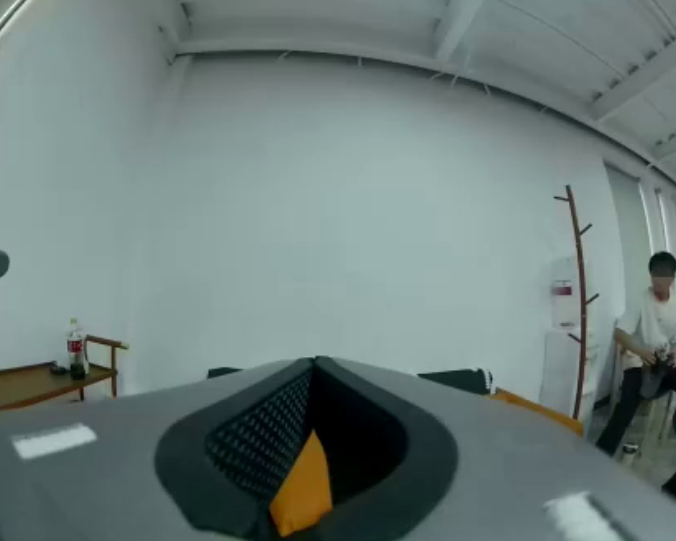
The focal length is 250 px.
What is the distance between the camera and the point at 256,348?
1240mm

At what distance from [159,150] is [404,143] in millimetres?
1565

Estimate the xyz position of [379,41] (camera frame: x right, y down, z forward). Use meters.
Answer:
(0.324, -1.567, 1.292)

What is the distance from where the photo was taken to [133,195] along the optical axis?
1181 millimetres

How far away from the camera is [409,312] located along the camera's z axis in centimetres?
135.6

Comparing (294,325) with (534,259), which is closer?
(294,325)

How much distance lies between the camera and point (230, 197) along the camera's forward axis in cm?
128.1

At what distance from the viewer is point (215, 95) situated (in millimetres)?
1309

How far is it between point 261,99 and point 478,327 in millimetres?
1988

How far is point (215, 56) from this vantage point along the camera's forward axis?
1330 mm

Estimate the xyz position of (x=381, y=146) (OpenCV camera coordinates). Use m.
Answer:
(0.281, -0.765, 1.420)

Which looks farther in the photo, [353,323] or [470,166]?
[470,166]

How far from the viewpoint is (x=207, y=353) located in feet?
3.94

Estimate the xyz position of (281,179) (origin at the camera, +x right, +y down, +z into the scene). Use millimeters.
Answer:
(-321, -517, 1324)

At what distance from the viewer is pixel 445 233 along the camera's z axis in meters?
1.42

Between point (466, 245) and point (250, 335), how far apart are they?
1.35 meters

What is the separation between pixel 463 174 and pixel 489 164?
270 millimetres

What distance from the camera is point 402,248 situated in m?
1.38

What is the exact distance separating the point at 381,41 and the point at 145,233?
2.01m

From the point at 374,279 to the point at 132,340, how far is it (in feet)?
4.67

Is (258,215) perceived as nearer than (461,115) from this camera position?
Yes
